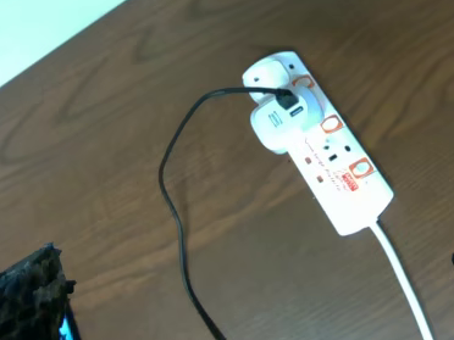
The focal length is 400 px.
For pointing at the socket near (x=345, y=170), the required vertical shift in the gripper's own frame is down.
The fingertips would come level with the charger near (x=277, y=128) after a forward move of 279 millimeters.
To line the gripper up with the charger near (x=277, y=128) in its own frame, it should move 25 millimeters right and 91 millimeters down.
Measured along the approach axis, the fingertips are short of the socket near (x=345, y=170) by 265 millimeters.
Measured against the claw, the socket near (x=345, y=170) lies right.
